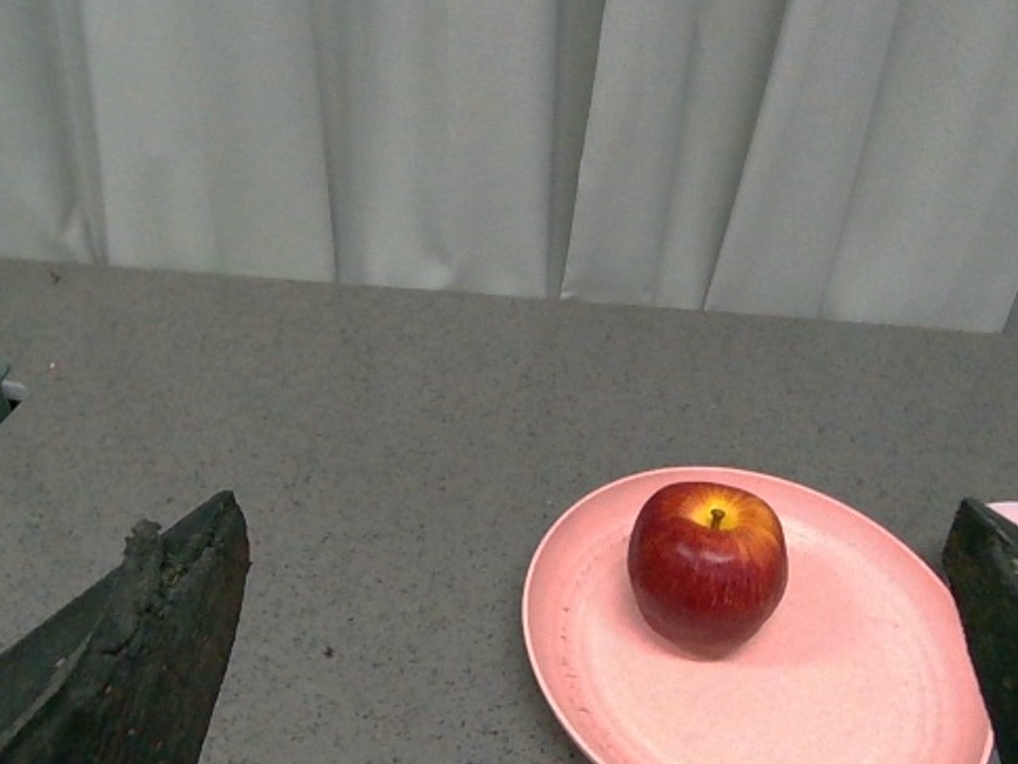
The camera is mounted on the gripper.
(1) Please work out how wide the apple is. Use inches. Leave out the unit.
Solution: 3.0
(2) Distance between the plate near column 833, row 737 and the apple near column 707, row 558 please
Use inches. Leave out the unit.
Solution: 4.0
